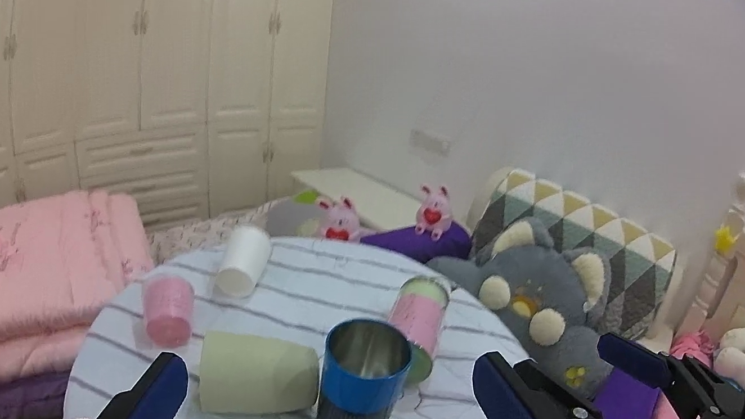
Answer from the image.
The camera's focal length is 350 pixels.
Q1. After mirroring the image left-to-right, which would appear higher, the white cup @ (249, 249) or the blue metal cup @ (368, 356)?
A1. the white cup

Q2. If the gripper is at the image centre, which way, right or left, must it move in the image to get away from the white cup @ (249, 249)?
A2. right

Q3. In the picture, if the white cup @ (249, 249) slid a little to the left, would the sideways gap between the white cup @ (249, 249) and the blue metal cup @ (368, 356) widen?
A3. yes

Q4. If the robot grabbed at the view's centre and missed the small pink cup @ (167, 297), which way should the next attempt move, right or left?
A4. left

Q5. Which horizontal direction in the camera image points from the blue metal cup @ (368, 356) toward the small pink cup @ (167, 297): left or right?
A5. left

